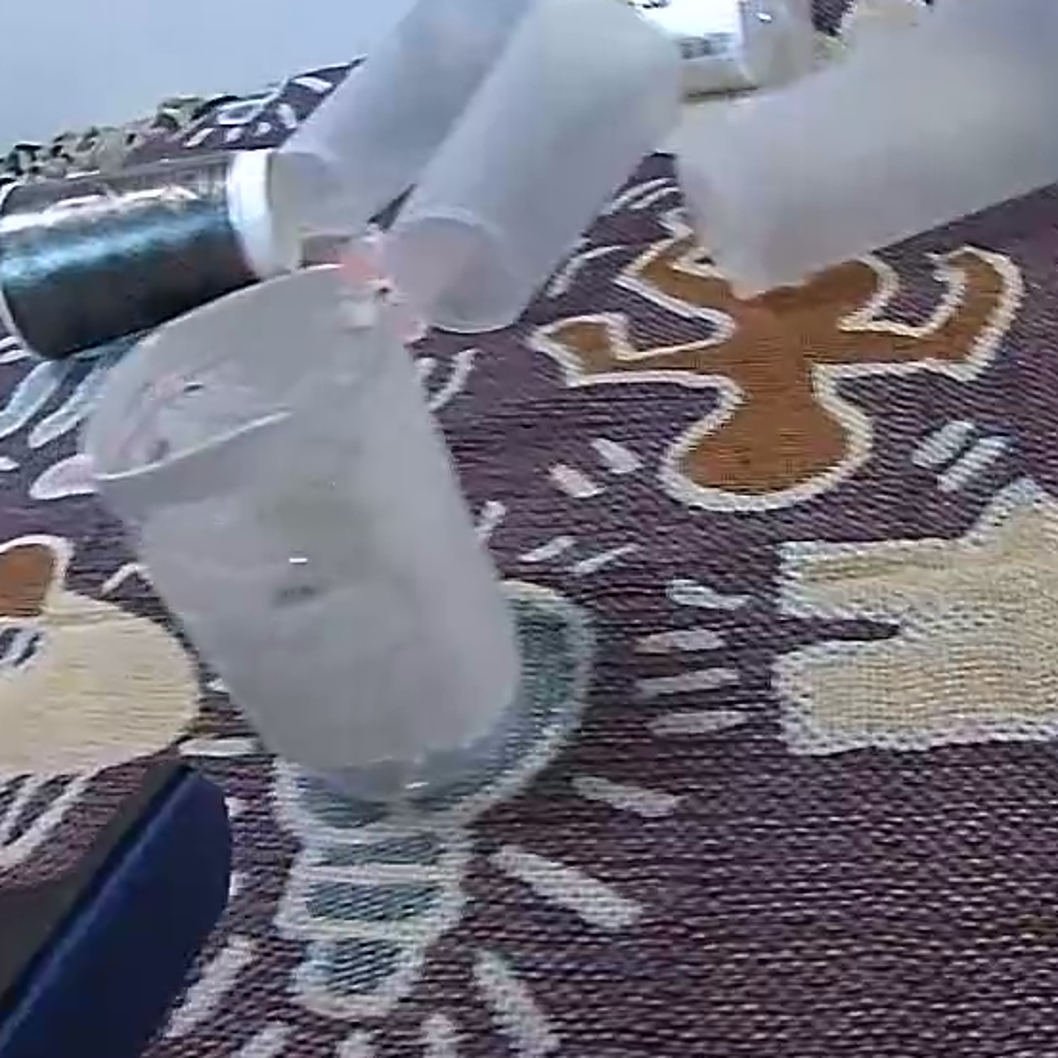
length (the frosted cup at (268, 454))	11 centimetres
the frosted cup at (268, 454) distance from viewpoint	20 centimetres
